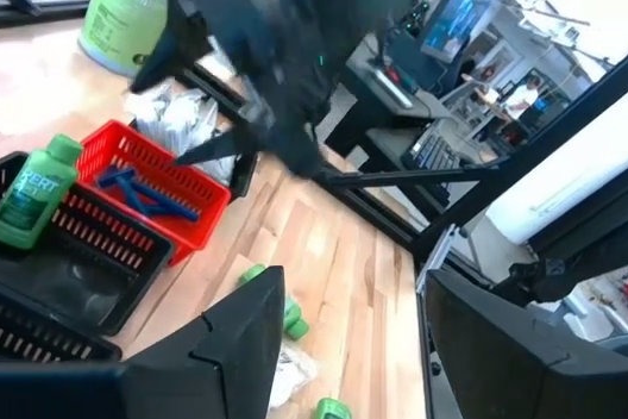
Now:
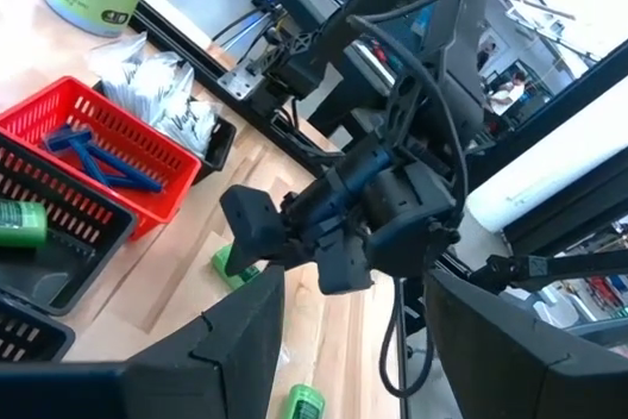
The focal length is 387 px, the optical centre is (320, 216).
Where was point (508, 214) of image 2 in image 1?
[532, 225]
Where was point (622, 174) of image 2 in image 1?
out of view
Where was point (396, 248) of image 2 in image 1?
moved
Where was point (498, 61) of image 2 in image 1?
[513, 71]
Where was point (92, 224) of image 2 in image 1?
[135, 251]
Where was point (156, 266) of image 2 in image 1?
[189, 287]
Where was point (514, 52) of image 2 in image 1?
[529, 62]
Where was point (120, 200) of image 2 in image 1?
[159, 229]
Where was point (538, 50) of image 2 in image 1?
[553, 58]
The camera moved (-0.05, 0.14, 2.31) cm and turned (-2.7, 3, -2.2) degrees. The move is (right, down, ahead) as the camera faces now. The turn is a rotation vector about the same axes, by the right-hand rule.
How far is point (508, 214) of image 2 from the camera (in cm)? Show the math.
In image 1: (532, 225)
Lens distortion: small
Without the rotation = (532, 225) rotated by (2.7, -3, 2.2) degrees = (506, 214)
Disparity in x = 506 - 508 = -2 px, too small to triangulate
Depth ≈ 413.3 cm
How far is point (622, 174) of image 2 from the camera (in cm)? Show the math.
In image 1: out of view, so can't triangulate
Depth ≈ 357.6 cm
